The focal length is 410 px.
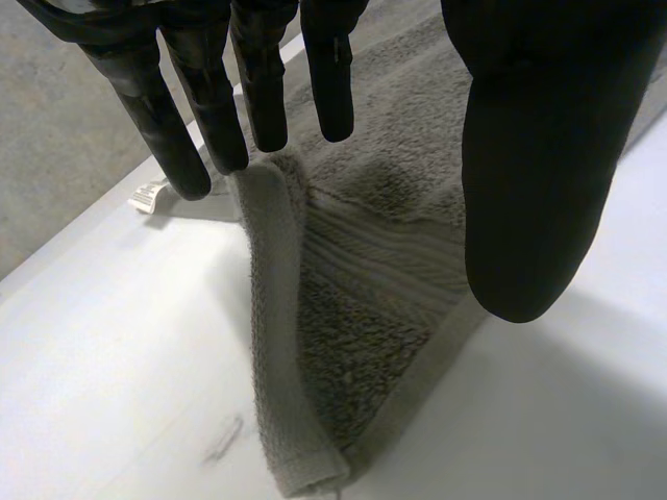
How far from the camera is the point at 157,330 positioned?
214 millimetres

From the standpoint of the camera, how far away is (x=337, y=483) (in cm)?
10.4

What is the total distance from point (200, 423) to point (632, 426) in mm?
130

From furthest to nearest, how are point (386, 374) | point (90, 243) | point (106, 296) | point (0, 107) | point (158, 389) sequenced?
point (0, 107), point (90, 243), point (106, 296), point (158, 389), point (386, 374)

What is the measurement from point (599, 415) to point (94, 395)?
216mm

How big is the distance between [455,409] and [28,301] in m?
0.451

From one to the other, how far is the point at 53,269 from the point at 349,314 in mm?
430

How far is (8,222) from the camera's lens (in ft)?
1.812

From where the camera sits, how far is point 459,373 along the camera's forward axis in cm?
10.8

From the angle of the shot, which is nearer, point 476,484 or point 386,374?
point 476,484

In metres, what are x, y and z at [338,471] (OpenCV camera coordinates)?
(0.001, 0.056, 0.105)

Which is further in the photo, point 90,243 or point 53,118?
point 53,118

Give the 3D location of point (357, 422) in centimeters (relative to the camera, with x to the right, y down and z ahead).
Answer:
(0.6, 4.7, 11.2)

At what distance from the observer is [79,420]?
0.195 metres

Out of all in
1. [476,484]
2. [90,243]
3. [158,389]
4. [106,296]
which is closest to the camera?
[476,484]

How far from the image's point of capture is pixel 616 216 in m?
0.115

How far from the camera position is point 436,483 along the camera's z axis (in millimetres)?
93

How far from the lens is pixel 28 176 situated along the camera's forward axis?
54.8 cm

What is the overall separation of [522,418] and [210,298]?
0.157 meters

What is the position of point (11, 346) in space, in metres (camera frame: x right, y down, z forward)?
(-0.266, 0.077, 0.334)

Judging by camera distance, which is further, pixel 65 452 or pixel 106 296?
pixel 106 296

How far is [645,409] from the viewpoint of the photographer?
0.272 feet

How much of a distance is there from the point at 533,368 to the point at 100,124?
63.8 centimetres
